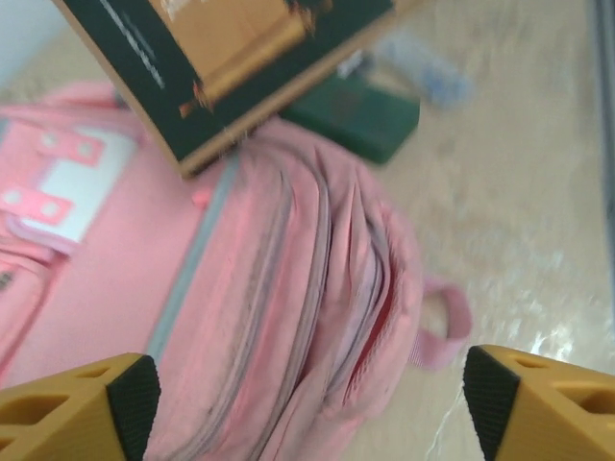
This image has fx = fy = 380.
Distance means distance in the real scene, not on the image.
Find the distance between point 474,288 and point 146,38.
The distance is about 26.2 centimeters.
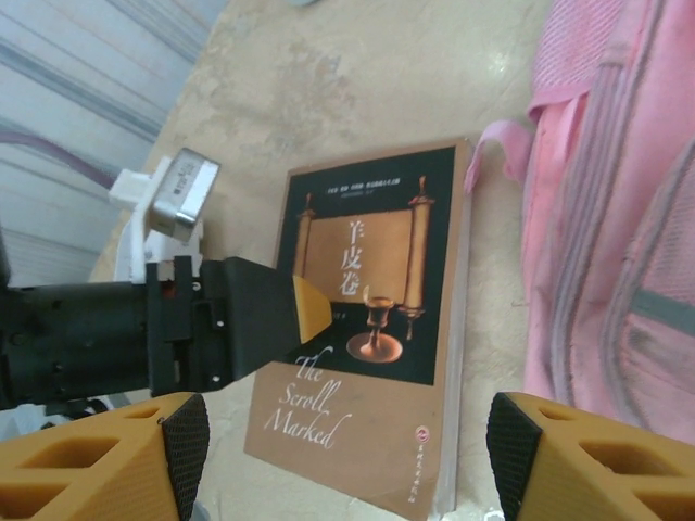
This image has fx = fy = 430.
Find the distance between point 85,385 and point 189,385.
The distance is about 4.1 centimeters.
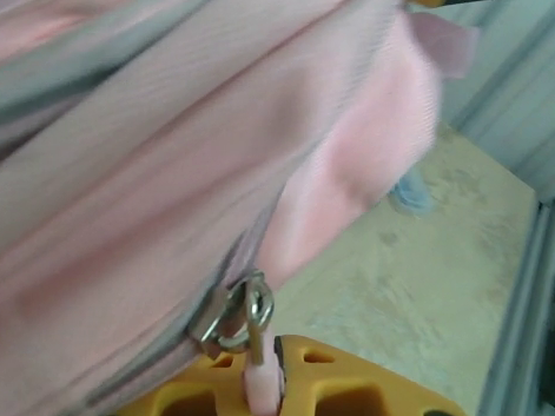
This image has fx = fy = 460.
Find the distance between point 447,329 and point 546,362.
The distance is about 10.0 centimeters.
